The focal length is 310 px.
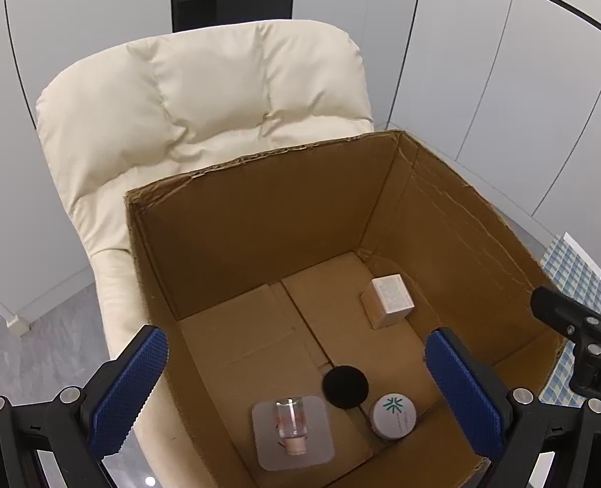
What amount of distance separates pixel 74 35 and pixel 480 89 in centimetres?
144.3

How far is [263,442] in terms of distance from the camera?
26.7 cm

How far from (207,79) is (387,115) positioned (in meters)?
1.349

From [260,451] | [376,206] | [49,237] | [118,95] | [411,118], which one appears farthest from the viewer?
[411,118]

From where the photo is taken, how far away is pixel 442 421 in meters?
0.254

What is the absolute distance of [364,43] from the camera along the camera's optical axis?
101.7 centimetres

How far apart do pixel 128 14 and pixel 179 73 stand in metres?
0.350

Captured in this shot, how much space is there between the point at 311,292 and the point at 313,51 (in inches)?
14.57

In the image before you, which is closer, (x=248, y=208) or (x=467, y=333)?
(x=248, y=208)

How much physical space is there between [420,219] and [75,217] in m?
0.417

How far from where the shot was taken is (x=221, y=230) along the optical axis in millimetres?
289

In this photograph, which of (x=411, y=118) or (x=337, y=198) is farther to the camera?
(x=411, y=118)

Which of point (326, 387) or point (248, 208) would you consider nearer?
point (248, 208)

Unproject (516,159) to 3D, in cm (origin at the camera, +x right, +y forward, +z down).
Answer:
(96.6, 109.0, -37.1)

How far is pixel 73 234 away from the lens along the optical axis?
0.697 metres

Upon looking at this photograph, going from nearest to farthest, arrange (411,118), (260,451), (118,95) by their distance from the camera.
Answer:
(260,451)
(118,95)
(411,118)

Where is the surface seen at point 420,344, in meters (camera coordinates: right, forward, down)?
(0.166, 0.390, 0.139)

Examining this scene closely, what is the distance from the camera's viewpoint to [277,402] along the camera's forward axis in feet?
0.920

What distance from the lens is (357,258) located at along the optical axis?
47.1cm

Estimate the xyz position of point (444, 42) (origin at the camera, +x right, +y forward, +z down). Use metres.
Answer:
(0.652, 1.053, -0.897)

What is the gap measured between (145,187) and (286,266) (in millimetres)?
232

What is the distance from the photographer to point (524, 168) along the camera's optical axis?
1.079m

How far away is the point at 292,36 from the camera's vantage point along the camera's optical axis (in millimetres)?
403
